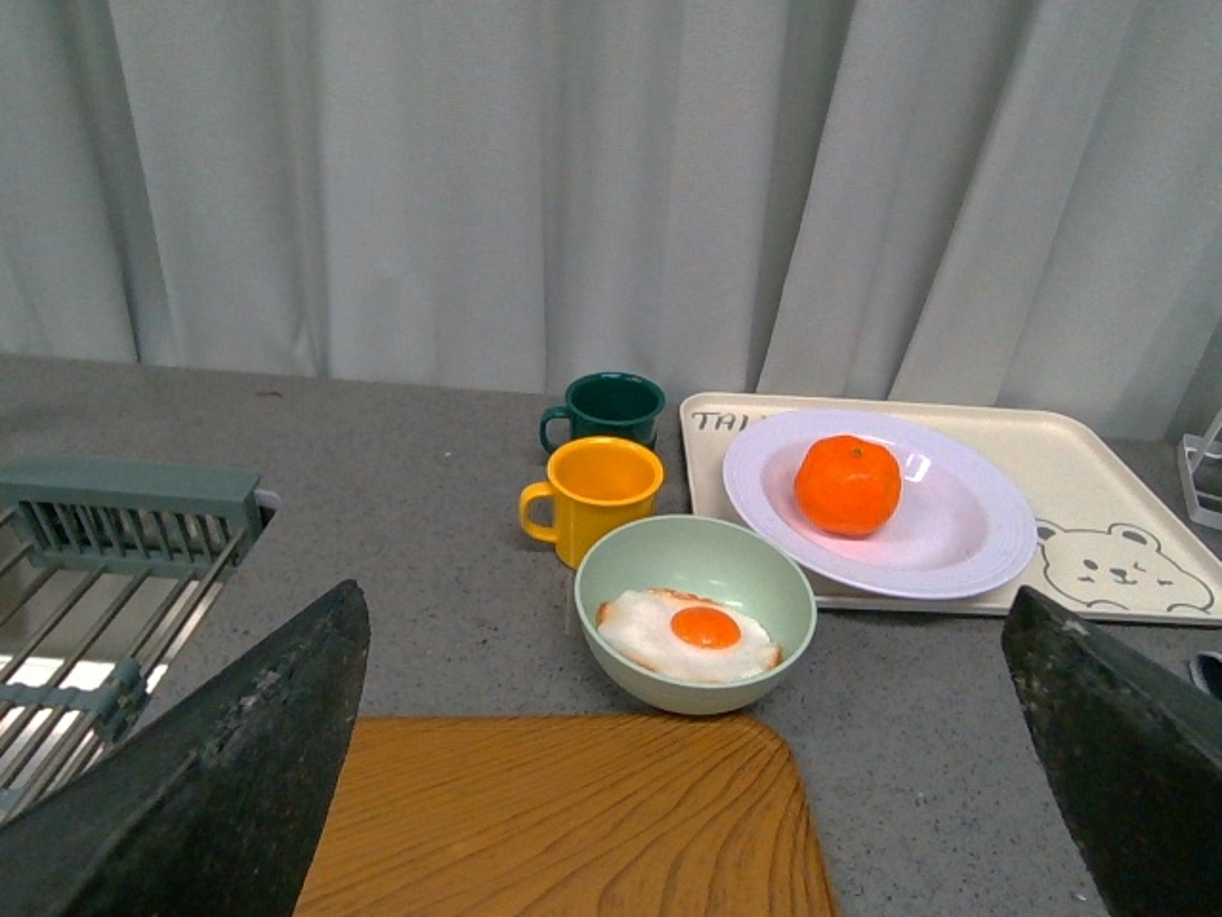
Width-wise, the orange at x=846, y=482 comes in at 7.2 cm.
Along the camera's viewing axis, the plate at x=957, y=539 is 56.1 cm out.
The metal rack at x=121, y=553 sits 59.9 cm from the camera.
